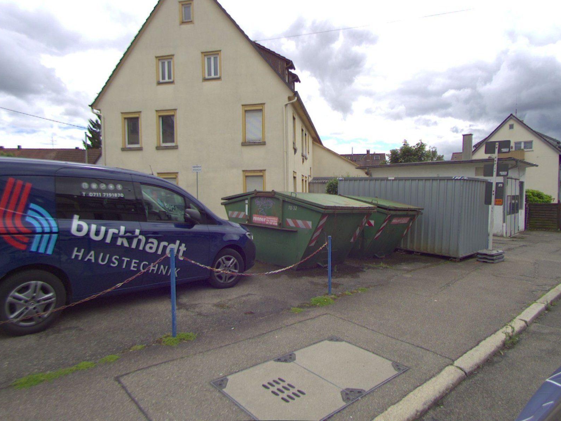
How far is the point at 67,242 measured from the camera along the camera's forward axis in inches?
148

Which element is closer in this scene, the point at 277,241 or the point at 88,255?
the point at 88,255

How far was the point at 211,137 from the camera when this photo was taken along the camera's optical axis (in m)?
17.3

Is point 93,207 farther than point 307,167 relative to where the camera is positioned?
No

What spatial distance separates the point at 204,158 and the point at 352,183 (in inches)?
340

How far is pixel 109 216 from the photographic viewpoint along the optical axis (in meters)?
4.18

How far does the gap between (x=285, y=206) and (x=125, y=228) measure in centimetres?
363

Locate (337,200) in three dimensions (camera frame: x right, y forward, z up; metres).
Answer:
(1.16, 7.06, 0.20)

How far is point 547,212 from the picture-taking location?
24.7m

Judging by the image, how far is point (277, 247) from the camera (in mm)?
7497

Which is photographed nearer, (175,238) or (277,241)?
(175,238)

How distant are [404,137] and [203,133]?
16.9 metres

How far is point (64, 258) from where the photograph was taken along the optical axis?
3734 millimetres

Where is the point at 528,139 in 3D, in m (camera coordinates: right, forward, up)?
(32.27, 45.53, 8.96)

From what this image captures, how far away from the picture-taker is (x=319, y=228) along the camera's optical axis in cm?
675

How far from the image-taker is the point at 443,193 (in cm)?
936

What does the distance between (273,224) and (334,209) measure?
1.53 meters

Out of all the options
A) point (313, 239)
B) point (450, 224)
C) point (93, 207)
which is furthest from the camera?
point (450, 224)

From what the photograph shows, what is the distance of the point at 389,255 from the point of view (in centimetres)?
929

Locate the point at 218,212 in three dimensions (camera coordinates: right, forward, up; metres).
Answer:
(-1.00, 5.58, -0.04)

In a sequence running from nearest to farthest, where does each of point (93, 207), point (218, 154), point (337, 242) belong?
1. point (93, 207)
2. point (337, 242)
3. point (218, 154)

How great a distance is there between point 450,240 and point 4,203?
9316mm

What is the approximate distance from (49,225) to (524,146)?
53757 mm
